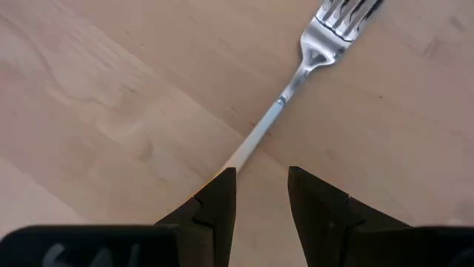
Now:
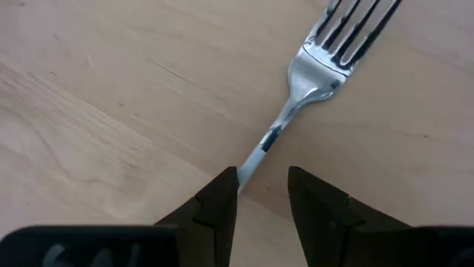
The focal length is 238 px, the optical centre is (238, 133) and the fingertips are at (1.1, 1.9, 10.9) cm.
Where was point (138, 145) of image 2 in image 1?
[139, 72]
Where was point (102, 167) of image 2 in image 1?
[100, 88]
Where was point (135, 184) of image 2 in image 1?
[135, 108]
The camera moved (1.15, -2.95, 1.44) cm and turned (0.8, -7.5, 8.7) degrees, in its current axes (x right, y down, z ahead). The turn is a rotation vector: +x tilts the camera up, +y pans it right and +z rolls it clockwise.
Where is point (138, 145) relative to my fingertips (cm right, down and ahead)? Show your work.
Match in image 1: (139, 72)
Lens distortion: small
Corrected for the turn = (139, 72) rotated by (-0.8, 7.5, -8.7) degrees = (167, 91)
Shift in y = 91 − 145 = -54 px
Pixels from centre = 91 − 133 = -42 px
Depth = (focal length × move down − pixels from centre × move ahead) / shift = (238 × (-2.95) − (-42) × 1.44) / (-54) = (-702.1 − (-60.48)) / (-54) = -641.62 / (-54) = 11.9 cm
Right of the camera = (x − centre x) × depth / focal length = (138 − 238) × 11.9 / 238 = -5.0 cm
Down from the camera = (y − centre y) × depth / focal length = (145 − 133) × 11.9 / 238 = 0.6 cm
Offset = (right, down, depth) − fingertips = (-5.0, 0.6, 11.9) − (1.1, 1.9, 10.9) = (-6.1, -1.3, 1.0) cm
Is that point where the fingertips would close? no
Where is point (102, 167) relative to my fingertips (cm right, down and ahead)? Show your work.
Match in image 1: (100, 88)
Lens distortion: small
Corrected for the turn = (100, 88) rotated by (-0.8, 7.5, -8.7) degrees = (135, 112)
Shift in y = 112 − 167 = -55 px
Pixels from centre = 112 − 133 = -21 px
Depth = (focal length × move down − pixels from centre × move ahead) / shift = (238 × (-2.95) − (-21) × 1.44) / (-55) = (-702.1 − (-30.24)) / (-55) = -671.86 / (-55) = 12.2 cm
Right of the camera = (x − centre x) × depth / focal length = (102 − 238) × 12.2 / 238 = -7.0 cm
Down from the camera = (y − centre y) × depth / focal length = (167 − 133) × 12.2 / 238 = 1.7 cm
Offset = (right, down, depth) − fingertips = (-7.0, 1.7, 12.2) − (1.1, 1.9, 10.9) = (-8.1, -0.2, 1.3) cm
Is that point where the fingertips would close? no
